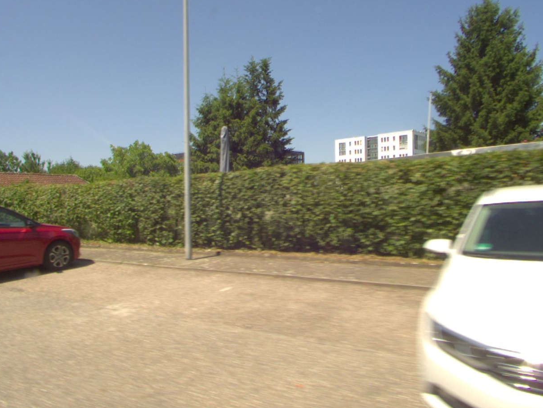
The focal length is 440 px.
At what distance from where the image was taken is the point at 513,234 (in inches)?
168

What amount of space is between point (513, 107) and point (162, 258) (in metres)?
22.5

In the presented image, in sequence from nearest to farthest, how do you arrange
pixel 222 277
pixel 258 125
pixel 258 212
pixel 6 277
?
1. pixel 222 277
2. pixel 6 277
3. pixel 258 212
4. pixel 258 125

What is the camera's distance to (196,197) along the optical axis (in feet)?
35.7

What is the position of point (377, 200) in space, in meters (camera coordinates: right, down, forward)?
(2.04, -0.06, 8.59)

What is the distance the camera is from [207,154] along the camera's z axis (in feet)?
110

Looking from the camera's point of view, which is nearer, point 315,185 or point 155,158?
point 315,185

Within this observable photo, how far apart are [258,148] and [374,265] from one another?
25.2 metres

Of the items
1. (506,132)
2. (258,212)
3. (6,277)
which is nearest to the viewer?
(6,277)

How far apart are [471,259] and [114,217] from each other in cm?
1109

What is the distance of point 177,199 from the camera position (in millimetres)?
11312

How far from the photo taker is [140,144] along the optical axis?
154 feet

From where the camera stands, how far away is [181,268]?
28.8 ft

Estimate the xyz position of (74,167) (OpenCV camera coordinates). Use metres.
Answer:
(-13.68, -2.46, 29.93)

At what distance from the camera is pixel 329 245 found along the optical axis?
9534 millimetres

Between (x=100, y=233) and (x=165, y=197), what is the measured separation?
3.59m

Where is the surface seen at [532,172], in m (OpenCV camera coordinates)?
(4.27, -0.50, 7.42)

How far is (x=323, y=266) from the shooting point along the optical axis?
8.30 meters

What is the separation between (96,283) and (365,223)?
521 cm

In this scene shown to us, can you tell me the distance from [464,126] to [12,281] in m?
24.7

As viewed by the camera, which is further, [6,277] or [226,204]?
[226,204]

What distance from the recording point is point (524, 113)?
25.7m

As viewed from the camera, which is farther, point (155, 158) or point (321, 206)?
point (155, 158)
